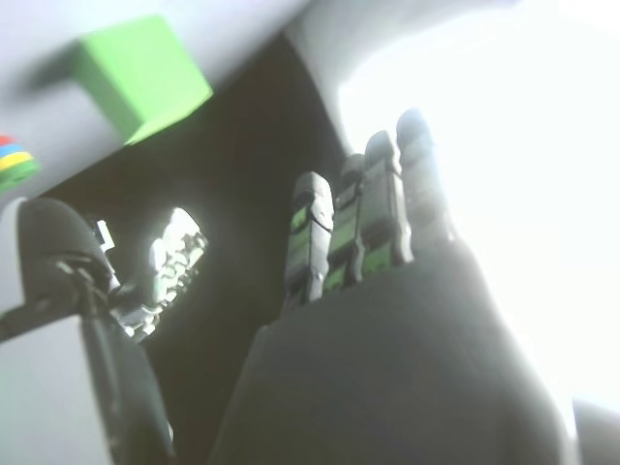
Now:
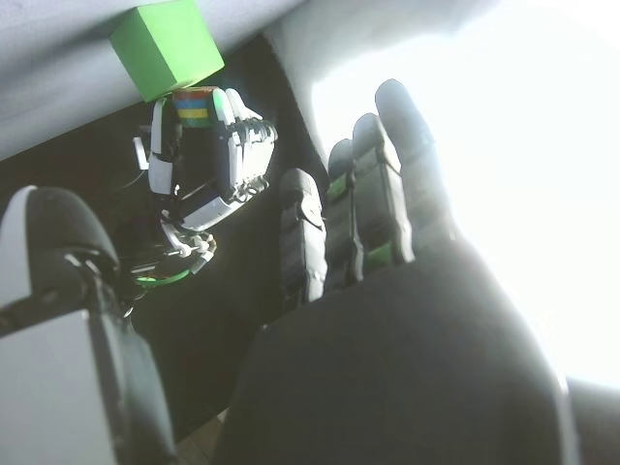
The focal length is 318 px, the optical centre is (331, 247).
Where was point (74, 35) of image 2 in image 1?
[24, 81]
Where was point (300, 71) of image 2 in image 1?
[326, 72]
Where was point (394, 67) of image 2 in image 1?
[435, 58]
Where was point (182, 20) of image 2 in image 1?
[150, 43]
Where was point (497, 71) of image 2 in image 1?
[577, 52]
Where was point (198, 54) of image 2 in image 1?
[173, 83]
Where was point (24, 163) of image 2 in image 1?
[64, 192]
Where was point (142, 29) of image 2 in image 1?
[98, 63]
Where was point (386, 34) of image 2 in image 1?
[422, 18]
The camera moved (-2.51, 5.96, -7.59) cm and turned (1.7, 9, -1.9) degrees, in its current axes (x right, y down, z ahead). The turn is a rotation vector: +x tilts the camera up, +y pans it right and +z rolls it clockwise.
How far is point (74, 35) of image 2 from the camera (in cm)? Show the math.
Match in image 1: (24, 81)
Lens distortion: too large to triangulate
Estimated depth ≈ 25.6 cm
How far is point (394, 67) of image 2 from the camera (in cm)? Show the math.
Match in image 1: (435, 58)
Lens distortion: small
Corrected for the turn = (435, 58) rotated by (-1.7, -9, 1.9) degrees = (386, 80)
Shift in y = 80 - 67 = 13 px
Pixels from centre = 80 - 247 = -167 px
Depth = (focal length · move down - pixels from centre · move ahead) / shift = (318 · 5.96 - (-167) · (-7.59)) / 13 = (1895.28 - 1267.53) / 13 = 627.75 / 13 = 48.3 cm
